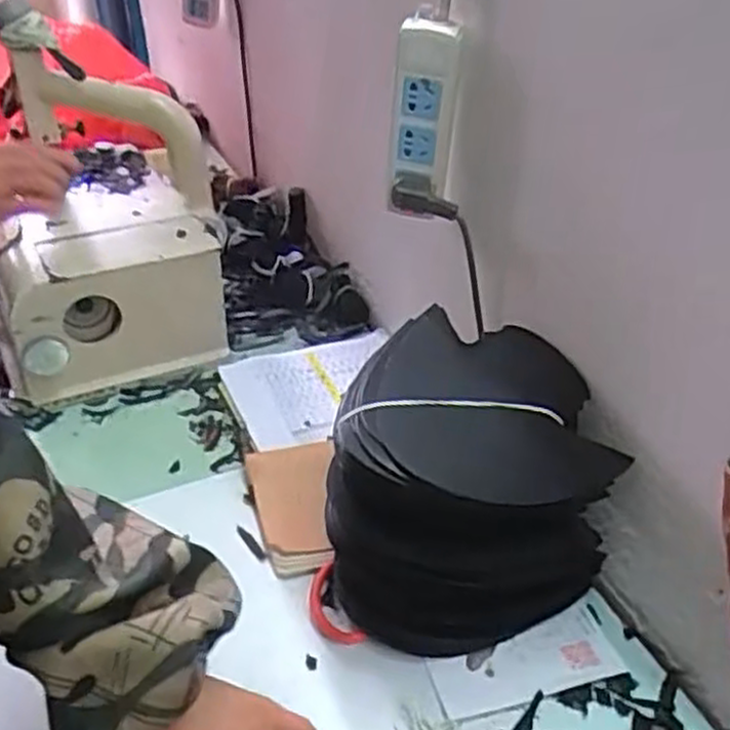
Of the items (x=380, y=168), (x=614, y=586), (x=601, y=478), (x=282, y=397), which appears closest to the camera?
(x=601, y=478)

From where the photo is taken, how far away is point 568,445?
0.566 meters

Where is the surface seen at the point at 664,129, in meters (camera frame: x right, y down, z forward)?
(0.245, -0.192, 0.646)

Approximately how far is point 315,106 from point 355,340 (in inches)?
13.09

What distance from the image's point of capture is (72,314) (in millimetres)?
830

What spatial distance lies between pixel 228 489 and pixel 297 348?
0.249m

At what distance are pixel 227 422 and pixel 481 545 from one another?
36.6 cm

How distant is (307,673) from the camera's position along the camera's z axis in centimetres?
59.7

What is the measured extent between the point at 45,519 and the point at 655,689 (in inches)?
18.39

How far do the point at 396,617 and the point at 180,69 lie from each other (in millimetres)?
1073

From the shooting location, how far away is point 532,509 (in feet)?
1.696

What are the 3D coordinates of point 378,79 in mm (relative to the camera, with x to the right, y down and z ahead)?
(16, -318, 890)

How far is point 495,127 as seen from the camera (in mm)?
695

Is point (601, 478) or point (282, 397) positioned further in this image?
point (282, 397)

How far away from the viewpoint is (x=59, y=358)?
0.802 m

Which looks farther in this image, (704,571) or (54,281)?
(54,281)

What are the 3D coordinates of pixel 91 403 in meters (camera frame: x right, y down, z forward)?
(-0.286, 0.041, 0.834)

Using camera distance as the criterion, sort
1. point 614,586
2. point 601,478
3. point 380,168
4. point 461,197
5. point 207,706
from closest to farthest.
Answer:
point 207,706, point 601,478, point 614,586, point 461,197, point 380,168

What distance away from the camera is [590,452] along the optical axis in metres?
0.572

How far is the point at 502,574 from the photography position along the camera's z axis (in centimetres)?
55.8

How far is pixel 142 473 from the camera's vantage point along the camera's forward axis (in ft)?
2.524

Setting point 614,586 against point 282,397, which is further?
point 282,397

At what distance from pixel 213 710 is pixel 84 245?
1.839ft
